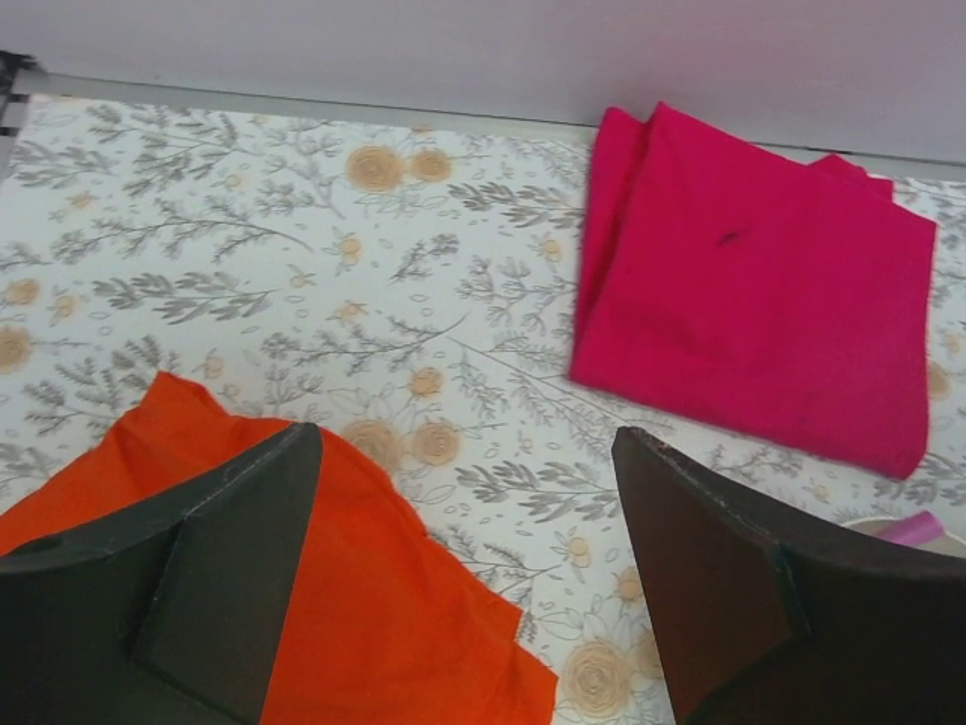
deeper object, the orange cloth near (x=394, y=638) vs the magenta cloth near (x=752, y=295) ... the magenta cloth
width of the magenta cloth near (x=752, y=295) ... 10.0 inches
